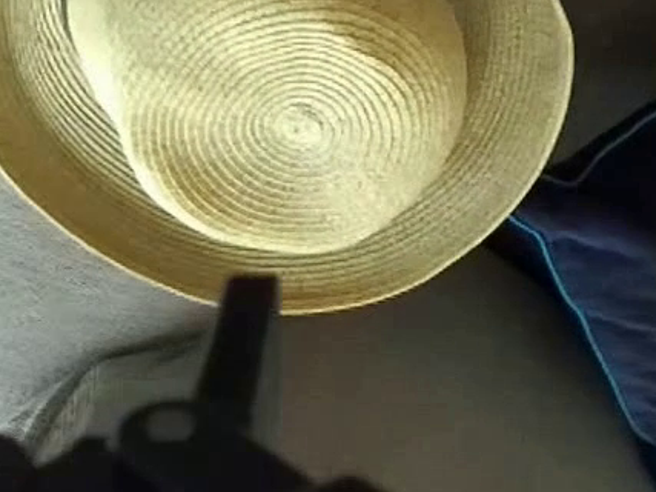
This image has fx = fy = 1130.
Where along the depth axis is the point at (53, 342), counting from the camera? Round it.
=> 68 cm
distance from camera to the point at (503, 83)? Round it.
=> 58 cm
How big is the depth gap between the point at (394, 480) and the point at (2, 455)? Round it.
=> 62 cm
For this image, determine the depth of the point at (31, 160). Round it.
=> 59 cm
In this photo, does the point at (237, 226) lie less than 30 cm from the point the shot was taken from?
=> no
